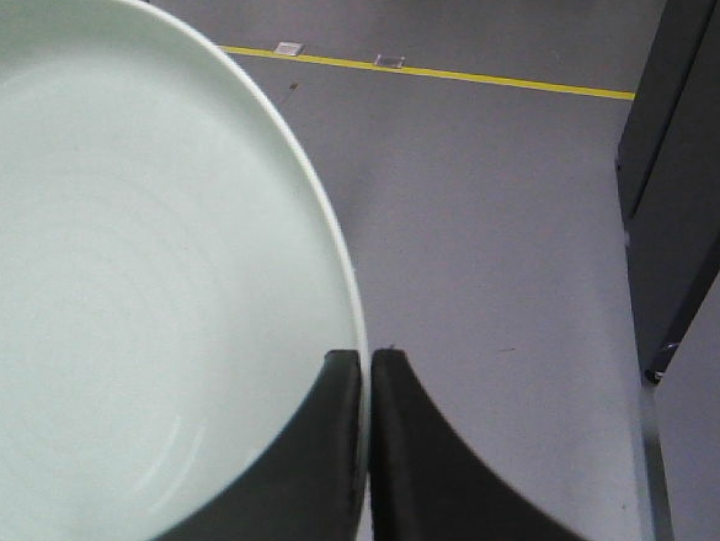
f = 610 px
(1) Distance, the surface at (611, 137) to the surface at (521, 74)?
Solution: ~0.5 m
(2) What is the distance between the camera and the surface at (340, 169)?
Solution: ~2.0 m
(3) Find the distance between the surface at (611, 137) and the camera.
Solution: ~2.1 m
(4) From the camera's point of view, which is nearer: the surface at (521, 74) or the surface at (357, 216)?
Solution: The surface at (357, 216)
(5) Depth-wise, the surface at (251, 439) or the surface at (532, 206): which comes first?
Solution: The surface at (251, 439)
